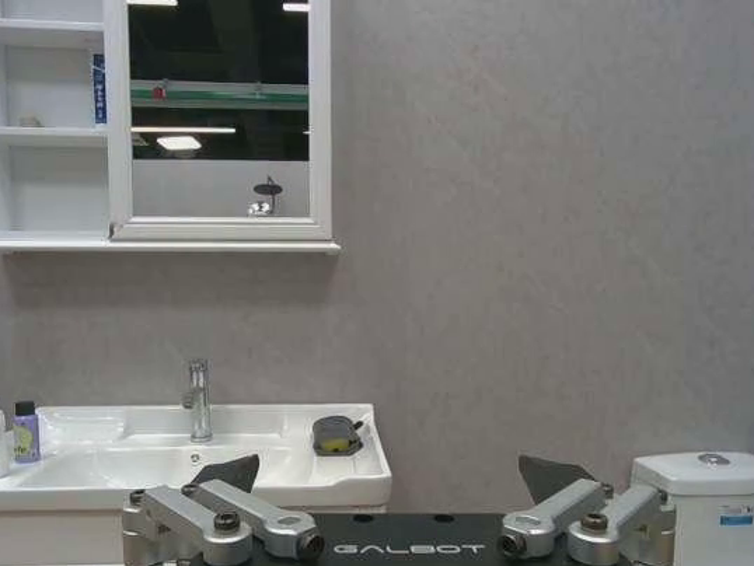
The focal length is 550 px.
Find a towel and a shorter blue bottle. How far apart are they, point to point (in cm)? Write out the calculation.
Towel: pixel (335, 435), depth ≈ 117.5 cm
Shorter blue bottle: pixel (27, 432), depth ≈ 109.0 cm
Offset across the image ≈ 61.6 cm
Depth offset = 117.5 − 109.0 = 8.5 cm
Distance = √(offset across the image² + depth offset²) = √(61.6² + 8.5²) = 62.2 cm
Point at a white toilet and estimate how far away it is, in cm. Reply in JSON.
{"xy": [709, 521], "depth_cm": 126.2}
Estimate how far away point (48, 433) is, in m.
1.266
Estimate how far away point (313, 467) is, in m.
1.110
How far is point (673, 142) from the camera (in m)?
1.366
